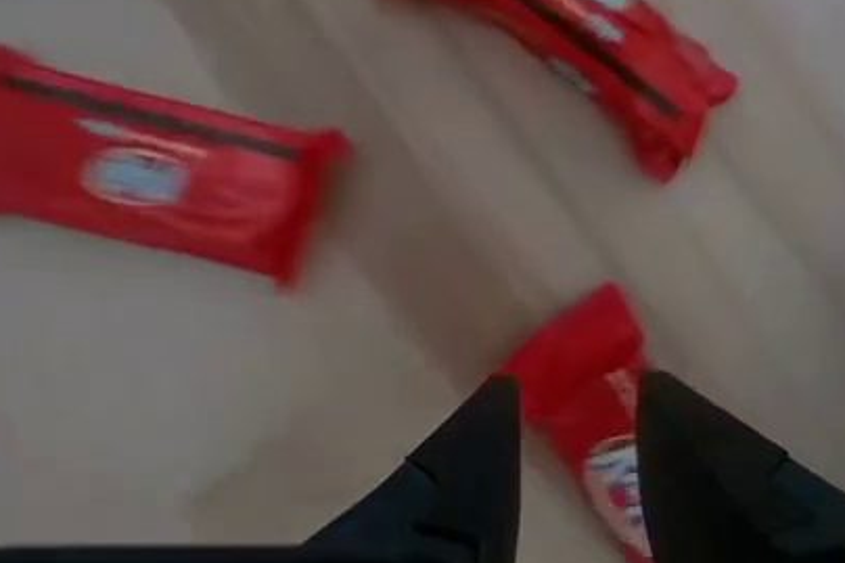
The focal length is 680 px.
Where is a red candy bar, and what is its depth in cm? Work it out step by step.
Pixel: (122, 164)
Opposite edges: (127, 240), (164, 98)
Apparent size = sqrt((164 - 127)^2 + (240 - 98)^2) = 147 px
Real size ≈ 3.2 cm
Depth = focal length * real size / apparent size = 680 * 3.2 / 147 = 14.8 cm
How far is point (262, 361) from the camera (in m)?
0.158
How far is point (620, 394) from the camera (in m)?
0.154
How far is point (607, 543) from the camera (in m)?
0.164
